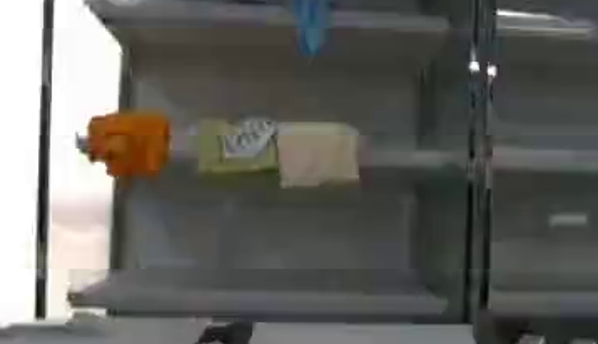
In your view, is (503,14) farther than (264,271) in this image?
No

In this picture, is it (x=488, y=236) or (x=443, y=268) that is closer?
(x=488, y=236)

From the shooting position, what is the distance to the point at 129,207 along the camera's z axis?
5.600 ft

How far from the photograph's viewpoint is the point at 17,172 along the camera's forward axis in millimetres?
1961

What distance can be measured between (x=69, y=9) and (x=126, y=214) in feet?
1.922

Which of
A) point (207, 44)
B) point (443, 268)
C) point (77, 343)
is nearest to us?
point (77, 343)

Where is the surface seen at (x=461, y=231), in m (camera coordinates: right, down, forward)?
(0.383, 0.139, 1.262)

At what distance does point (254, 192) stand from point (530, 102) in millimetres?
897

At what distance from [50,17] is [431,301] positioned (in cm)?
106.8

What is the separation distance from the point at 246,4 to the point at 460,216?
29.42 inches

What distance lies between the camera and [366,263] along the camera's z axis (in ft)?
5.524

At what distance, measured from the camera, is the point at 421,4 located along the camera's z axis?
173.5 cm

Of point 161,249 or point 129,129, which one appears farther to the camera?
point 161,249

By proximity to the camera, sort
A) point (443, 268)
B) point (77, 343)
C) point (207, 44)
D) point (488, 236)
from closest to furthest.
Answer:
1. point (77, 343)
2. point (488, 236)
3. point (443, 268)
4. point (207, 44)

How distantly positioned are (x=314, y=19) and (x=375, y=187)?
0.562 meters

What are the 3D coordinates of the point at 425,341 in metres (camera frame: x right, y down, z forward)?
(0.164, 0.220, 0.693)

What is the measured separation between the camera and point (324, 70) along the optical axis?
1.747 meters

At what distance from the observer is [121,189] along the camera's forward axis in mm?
1711

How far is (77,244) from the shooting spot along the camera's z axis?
1.910 m

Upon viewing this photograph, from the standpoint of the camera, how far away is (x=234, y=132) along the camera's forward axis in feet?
4.428

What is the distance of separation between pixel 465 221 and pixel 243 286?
1.908 ft

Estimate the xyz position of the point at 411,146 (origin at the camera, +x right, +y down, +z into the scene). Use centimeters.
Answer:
(35.8, -8.0, 172.8)

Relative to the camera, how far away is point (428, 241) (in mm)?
1561
